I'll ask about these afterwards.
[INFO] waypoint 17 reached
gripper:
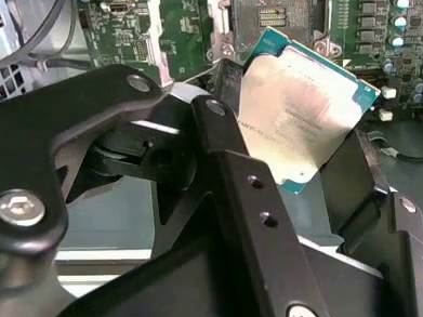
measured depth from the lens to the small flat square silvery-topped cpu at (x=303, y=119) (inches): 5.6
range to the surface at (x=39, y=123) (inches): 3.2
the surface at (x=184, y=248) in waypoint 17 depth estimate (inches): 3.0
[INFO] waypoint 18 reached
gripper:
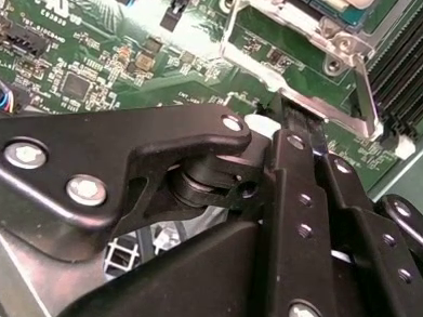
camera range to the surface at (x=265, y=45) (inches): 7.6
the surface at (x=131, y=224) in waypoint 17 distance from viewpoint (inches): 10.5
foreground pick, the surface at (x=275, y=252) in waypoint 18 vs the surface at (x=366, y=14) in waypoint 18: surface at (x=275, y=252) in waypoint 18
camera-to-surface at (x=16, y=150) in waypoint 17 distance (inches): 2.9
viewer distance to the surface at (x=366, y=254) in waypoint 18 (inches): 3.4
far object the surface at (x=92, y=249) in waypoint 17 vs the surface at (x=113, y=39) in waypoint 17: surface at (x=113, y=39) in waypoint 17
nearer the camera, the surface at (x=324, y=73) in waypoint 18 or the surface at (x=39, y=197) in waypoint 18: surface at (x=39, y=197) in waypoint 18
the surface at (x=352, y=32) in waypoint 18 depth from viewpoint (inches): 7.2
